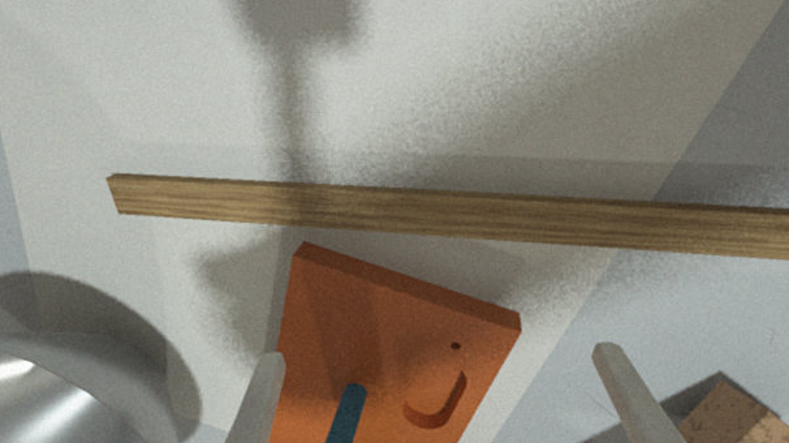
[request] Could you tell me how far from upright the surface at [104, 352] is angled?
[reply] approx. 39 degrees
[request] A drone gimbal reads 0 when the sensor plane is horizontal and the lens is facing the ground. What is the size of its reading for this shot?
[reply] approx. 27 degrees
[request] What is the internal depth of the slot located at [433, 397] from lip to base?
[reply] approx. 10 millimetres
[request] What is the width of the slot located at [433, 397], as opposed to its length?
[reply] approx. 24 millimetres
